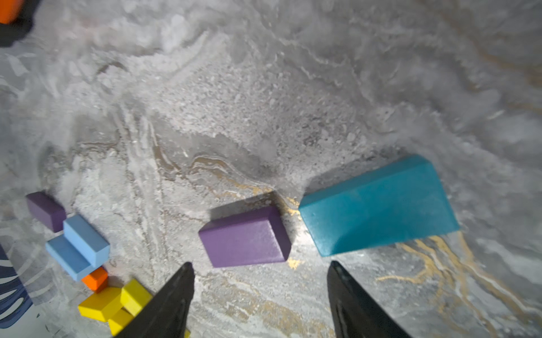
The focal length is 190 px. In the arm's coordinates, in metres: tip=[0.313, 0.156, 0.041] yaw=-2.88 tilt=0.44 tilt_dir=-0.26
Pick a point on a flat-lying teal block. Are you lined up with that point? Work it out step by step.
Flat-lying teal block: at (386, 207)
Spot straight below the gripper: (278, 247)
Offset right in the picture ≈ 0.051 m
Offset up in the picture ≈ 0.035 m
Picture right, in the arm's axes = (cos(yaw), sin(yaw)) = (cos(-2.88), sin(-2.88)) = (-0.966, -0.259)
Picture up, in the arm's axes = (-sin(yaw), cos(yaw)) = (0.259, -0.966)
Move = offset right * picture right + offset up * picture up = 0.051 * (-0.966, -0.259) + 0.035 * (0.259, -0.966) = (-0.040, -0.047) m
Target = tip + move = (0.313, 0.156) + (-0.040, -0.047) = (0.273, 0.109) m
Distance to move = sqrt((-0.040)^2 + (-0.047)^2) = 0.062 m
Lined up (within 0.02 m)? 0.062 >= 0.02, so no
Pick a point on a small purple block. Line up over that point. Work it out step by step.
Small purple block: at (245, 238)
Spot straight below the gripper: (278, 247)
Offset right in the picture ≈ -0.022 m
Offset up in the picture ≈ 0.000 m
Picture right, in the arm's axes = (cos(yaw), sin(yaw)) = (cos(-2.88), sin(-2.88)) = (-0.966, -0.259)
Picture up, in the arm's axes = (-sin(yaw), cos(yaw)) = (0.259, -0.966)
Move = offset right * picture right + offset up * picture up = -0.022 * (-0.966, -0.259) + 0.000 * (0.259, -0.966) = (0.021, 0.006) m
Target = tip + move = (0.313, 0.156) + (0.021, 0.006) = (0.334, 0.162) m
Distance to move = sqrt(0.021^2 + 0.006^2) = 0.022 m
Already lined up (within 0.02 m)? 0.022 >= 0.02, so no
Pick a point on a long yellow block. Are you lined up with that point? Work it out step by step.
Long yellow block: at (98, 308)
Spot straight below the gripper: (278, 247)
Offset right in the picture ≈ -0.214 m
Offset up in the picture ≈ -0.133 m
Picture right, in the arm's axes = (cos(yaw), sin(yaw)) = (cos(-2.88), sin(-2.88)) = (-0.966, -0.259)
Picture up, in the arm's axes = (-sin(yaw), cos(yaw)) = (0.259, -0.966)
Move = offset right * picture right + offset up * picture up = -0.214 * (-0.966, -0.259) + (-0.133) * (0.259, -0.966) = (0.172, 0.184) m
Target = tip + move = (0.313, 0.156) + (0.172, 0.184) = (0.485, 0.340) m
Distance to move = sqrt(0.172^2 + 0.184^2) = 0.252 m
Lined up (within 0.02 m)? 0.252 >= 0.02, so no
